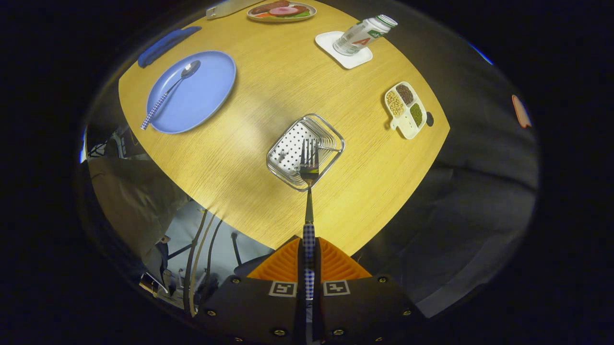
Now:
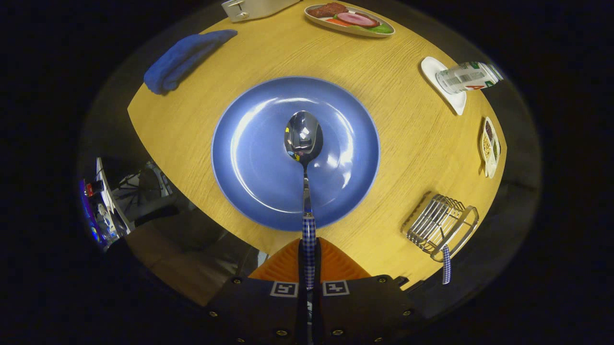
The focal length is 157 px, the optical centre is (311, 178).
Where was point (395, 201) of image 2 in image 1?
[253, 129]
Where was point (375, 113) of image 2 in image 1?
[247, 68]
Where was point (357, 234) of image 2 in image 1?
[220, 155]
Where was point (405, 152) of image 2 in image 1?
[265, 91]
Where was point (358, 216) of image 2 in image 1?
[220, 138]
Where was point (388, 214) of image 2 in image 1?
[247, 140]
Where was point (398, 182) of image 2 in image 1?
[255, 113]
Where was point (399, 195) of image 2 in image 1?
[257, 124]
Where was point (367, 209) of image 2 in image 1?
[227, 133]
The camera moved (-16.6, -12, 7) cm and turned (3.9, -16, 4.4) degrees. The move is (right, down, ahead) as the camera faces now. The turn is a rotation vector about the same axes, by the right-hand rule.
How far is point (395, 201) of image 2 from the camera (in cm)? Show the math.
Same point in image 1: (253, 129)
Lens distortion: too large to triangulate
Depth ≈ 21.6 cm
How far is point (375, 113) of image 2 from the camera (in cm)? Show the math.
Same point in image 1: (247, 68)
Lens distortion: too large to triangulate
Depth ≈ 18.9 cm
